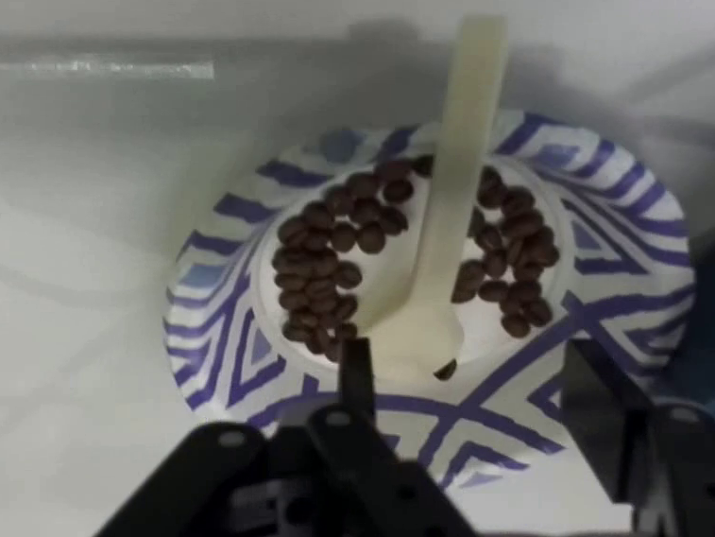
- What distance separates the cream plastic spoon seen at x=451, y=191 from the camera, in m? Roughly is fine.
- 0.17 m
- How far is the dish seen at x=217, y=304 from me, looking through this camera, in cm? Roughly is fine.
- 19 cm
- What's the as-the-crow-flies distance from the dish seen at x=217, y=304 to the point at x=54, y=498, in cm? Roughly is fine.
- 16 cm
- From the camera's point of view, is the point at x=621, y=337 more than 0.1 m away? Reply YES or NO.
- YES
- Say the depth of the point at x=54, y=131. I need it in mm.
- 184 mm
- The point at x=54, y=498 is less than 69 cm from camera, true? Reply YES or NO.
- YES
